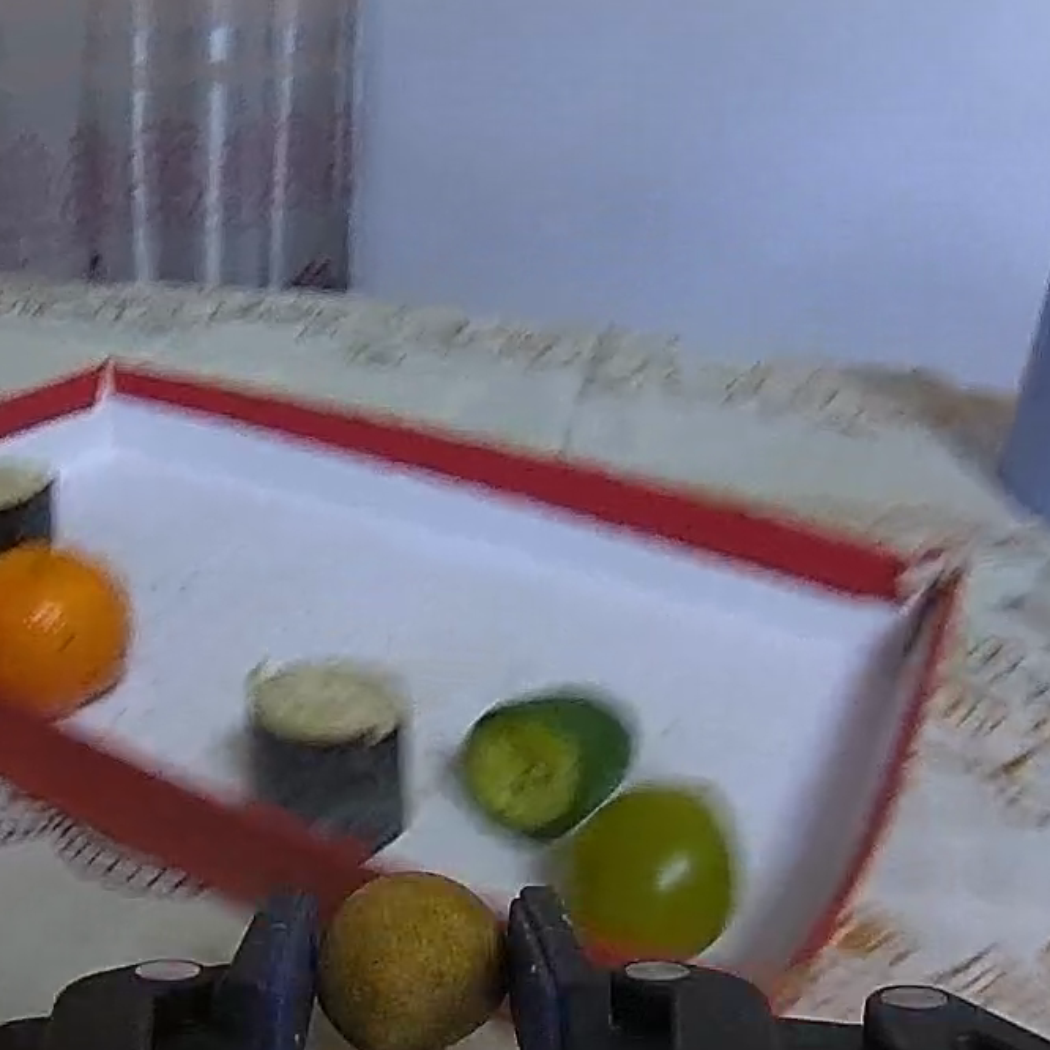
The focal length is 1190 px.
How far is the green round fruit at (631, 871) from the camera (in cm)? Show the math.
Real size ≈ 3.3 cm
Opposite edges: (560, 871), (735, 871)
Size in pixels = 735 - 560 = 175 px
Depth = focal length * real size / size in pixels = 1190 * 3.3 / 175 = 22.4 cm
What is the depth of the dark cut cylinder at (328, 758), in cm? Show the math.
Real size ≈ 3.2 cm
Opposite edges: (249, 758), (404, 758)
Size in pixels = 404 - 249 = 155 px
Depth = focal length * real size / size in pixels = 1190 * 3.2 / 155 = 24.6 cm
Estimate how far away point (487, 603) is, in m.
0.354
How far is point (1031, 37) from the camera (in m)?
0.849
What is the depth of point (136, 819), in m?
0.237
